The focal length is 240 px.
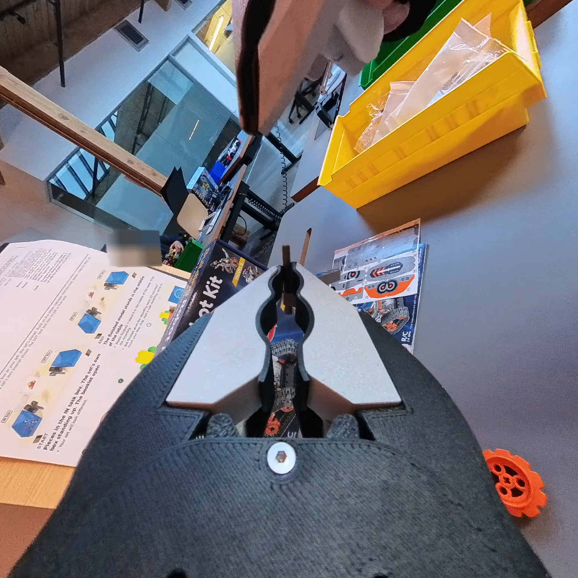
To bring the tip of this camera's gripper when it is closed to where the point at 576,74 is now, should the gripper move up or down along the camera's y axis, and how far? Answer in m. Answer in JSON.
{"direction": "up", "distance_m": 0.241}

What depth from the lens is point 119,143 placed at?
3.995 metres

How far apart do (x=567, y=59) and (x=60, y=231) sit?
515.3cm

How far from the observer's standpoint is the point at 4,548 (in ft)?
13.865

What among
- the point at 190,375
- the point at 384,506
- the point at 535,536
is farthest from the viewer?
the point at 535,536

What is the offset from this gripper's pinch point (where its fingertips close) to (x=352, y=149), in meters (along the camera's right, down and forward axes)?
(0.143, -0.299, 0.391)

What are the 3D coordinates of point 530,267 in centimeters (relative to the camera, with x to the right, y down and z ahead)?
(23.9, -2.2, 24.0)

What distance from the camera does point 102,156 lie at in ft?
8.411

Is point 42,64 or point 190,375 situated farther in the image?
point 42,64

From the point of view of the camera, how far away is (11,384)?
1.008 feet

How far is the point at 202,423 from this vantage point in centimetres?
6.1

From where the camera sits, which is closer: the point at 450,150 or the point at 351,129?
the point at 450,150

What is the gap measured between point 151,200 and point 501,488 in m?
4.753

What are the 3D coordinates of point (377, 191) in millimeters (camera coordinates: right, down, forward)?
(165, -182, 451)

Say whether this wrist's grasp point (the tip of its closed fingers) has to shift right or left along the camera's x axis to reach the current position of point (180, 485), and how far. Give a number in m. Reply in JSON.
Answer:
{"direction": "left", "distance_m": 0.020}

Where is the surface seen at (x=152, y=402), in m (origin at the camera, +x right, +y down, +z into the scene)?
(-0.036, 0.030, 0.065)

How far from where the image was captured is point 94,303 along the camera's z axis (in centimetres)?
37.2

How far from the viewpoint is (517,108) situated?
0.955 ft

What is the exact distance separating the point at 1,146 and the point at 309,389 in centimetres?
483.7

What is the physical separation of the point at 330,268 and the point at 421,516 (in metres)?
0.457

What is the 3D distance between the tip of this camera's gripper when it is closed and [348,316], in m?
0.068

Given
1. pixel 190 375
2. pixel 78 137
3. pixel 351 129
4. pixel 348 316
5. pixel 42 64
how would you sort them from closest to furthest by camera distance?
pixel 190 375 → pixel 348 316 → pixel 351 129 → pixel 78 137 → pixel 42 64

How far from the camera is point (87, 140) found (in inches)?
96.09

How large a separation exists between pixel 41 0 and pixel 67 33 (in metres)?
0.668

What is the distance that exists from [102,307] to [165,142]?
5.288 metres

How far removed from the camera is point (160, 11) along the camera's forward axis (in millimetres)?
4935

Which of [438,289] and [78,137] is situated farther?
[78,137]
